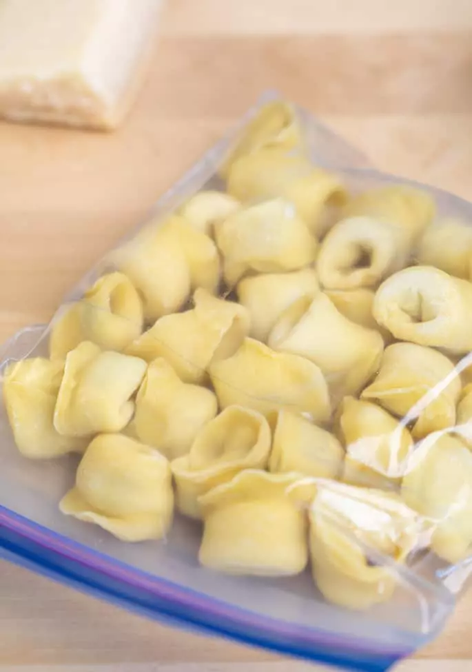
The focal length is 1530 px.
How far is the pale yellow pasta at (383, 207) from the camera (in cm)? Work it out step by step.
Edges: (355, 195), (430, 223)
Physical span ≈ 2.3 cm
Span in pixels = √((430 - 355)² + (223 - 195)²) = 80 px
Depth = focal length × physical span / span in pixels = 1530 × 2.3 / 80 = 44.0 cm
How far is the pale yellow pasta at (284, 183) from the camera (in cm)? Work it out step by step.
Edges: (233, 161), (339, 210)
Physical span ≈ 3.5 cm
Span in pixels = √((339 - 233)² + (210 - 161)²) = 117 px
Depth = focal length × physical span / span in pixels = 1530 × 3.5 / 117 = 45.8 cm
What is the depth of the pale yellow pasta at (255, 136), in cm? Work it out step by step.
Edges: (220, 170), (301, 135)
Physical span ≈ 2.8 cm
Span in pixels = √((301 - 220)² + (170 - 135)²) = 88 px
Depth = focal length × physical span / span in pixels = 1530 × 2.8 / 88 = 48.7 cm
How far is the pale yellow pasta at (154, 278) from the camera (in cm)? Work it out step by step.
Edges: (135, 236), (179, 309)
Physical span ≈ 2.4 cm
Span in pixels = √((179 - 135)² + (309 - 236)²) = 85 px
Depth = focal length × physical span / span in pixels = 1530 × 2.4 / 85 = 43.2 cm
